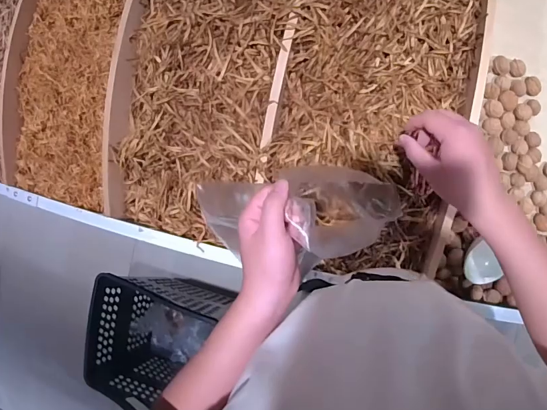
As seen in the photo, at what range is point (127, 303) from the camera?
1.278 m

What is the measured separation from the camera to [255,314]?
1.355 feet

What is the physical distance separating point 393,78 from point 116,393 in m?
1.129

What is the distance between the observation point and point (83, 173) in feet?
2.545

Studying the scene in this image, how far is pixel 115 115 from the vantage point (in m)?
0.683

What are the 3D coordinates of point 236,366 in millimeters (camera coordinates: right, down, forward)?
(-43, 170, 408)

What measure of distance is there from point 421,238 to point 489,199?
264mm

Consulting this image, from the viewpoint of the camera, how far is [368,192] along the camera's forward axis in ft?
1.802

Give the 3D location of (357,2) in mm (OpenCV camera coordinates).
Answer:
(116, -301, 544)

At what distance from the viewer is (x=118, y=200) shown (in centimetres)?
75.4

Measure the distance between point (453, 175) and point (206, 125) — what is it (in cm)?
39.2

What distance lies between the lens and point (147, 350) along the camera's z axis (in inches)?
53.48

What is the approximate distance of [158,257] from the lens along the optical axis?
5.199ft

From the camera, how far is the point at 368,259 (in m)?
0.674

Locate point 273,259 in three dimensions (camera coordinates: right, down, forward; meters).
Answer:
(0.000, 0.055, 0.408)

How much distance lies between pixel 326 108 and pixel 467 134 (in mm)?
243
